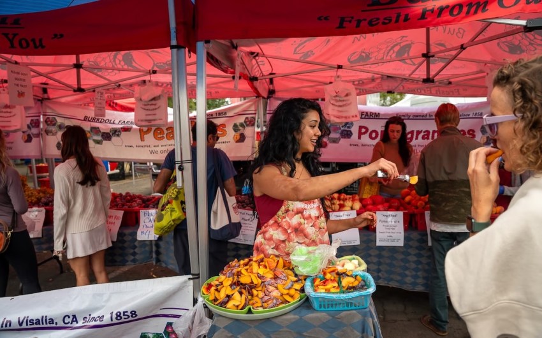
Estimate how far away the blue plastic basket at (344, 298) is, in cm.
175.3
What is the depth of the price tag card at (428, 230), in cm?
380.1
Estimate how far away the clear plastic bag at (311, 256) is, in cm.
191.6
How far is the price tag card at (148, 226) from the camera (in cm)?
437.1
